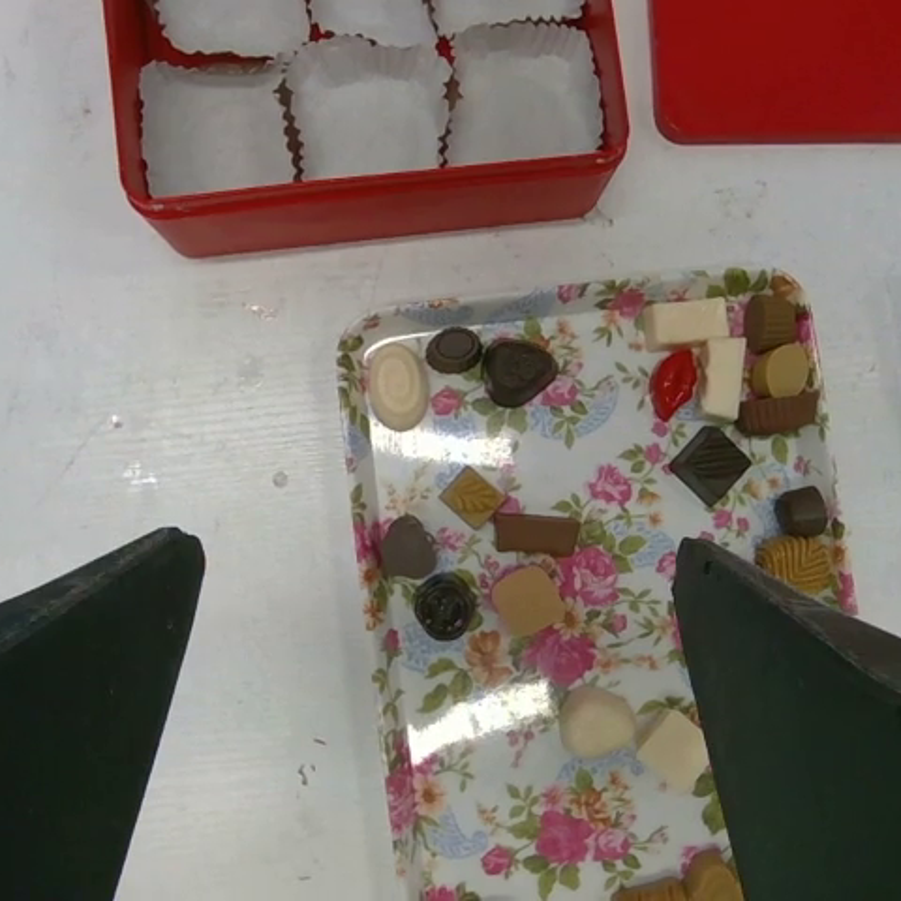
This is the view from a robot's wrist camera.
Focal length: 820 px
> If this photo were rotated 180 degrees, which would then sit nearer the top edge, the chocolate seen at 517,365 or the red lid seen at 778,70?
the chocolate
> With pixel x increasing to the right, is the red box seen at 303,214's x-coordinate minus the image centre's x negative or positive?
negative
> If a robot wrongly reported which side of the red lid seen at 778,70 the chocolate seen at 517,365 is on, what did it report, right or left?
right
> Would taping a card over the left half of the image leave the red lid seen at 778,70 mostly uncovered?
yes
